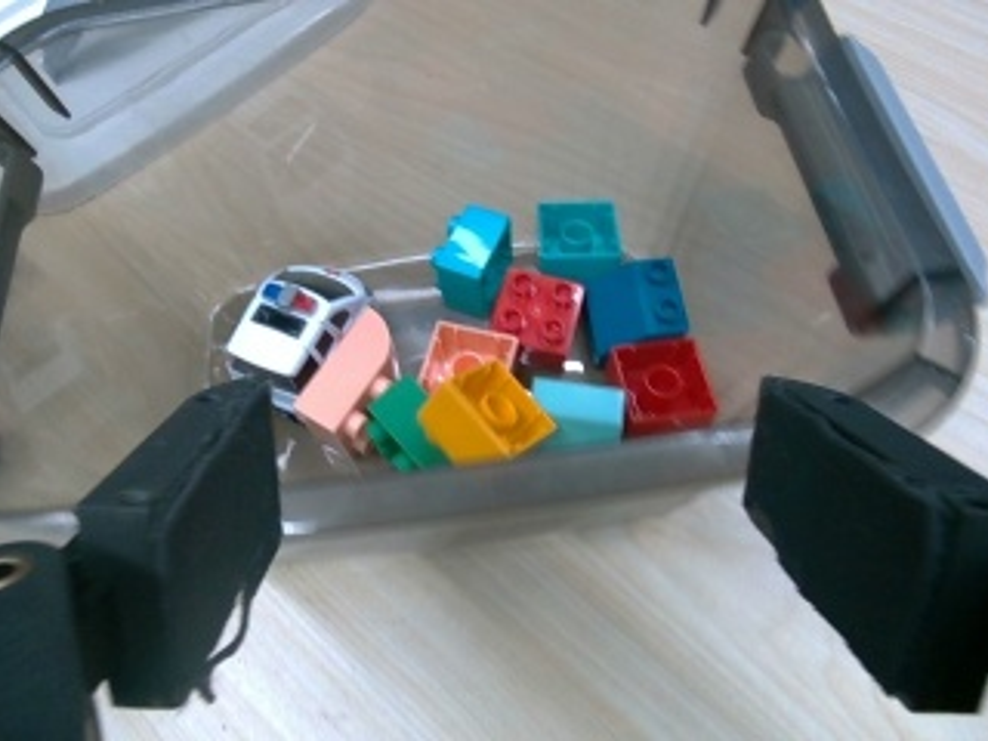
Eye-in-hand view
**In image coordinates where y increases downward, which object has the bigger y value: the teal block at [581, 409] or the blue block at [634, 294]?**
the teal block

**If objects in the photo were listed from top to bottom, which of the teal block at [581, 409] or the blue block at [634, 294] would come earlier?**
the blue block

